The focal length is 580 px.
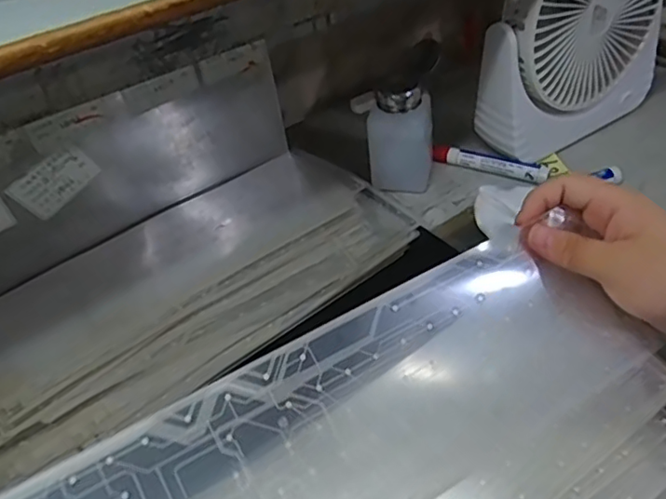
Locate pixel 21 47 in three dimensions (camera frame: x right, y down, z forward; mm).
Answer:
(-132, -86, 259)

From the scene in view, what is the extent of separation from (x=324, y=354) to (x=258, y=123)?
0.280 metres

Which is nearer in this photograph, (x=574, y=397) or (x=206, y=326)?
(x=574, y=397)

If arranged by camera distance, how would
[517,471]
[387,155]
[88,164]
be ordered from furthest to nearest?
[387,155] → [88,164] → [517,471]

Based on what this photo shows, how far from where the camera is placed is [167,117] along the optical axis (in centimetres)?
49.0

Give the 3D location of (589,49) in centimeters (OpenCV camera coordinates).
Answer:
(23.3, -18.2, 51.5)

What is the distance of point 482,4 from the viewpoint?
744 mm

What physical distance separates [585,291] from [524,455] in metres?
0.116

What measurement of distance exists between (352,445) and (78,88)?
9.02 inches

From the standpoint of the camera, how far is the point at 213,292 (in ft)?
1.454

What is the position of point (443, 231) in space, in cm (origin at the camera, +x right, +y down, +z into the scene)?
(9.9, -1.6, 51.4)

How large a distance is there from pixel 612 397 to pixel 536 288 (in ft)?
0.258

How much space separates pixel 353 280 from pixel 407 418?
5.85 inches

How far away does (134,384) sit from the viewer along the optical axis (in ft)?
1.349

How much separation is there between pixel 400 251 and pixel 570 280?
156mm

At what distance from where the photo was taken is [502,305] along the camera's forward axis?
358 millimetres

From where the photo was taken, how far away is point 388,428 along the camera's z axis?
32.9 cm

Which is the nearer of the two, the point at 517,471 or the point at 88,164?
the point at 517,471

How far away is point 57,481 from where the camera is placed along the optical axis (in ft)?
1.005

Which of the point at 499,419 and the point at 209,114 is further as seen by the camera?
the point at 209,114

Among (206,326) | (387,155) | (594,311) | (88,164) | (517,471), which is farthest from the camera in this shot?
(387,155)

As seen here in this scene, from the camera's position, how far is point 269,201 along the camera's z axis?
51.8 cm

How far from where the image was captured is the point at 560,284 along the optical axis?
0.370 metres
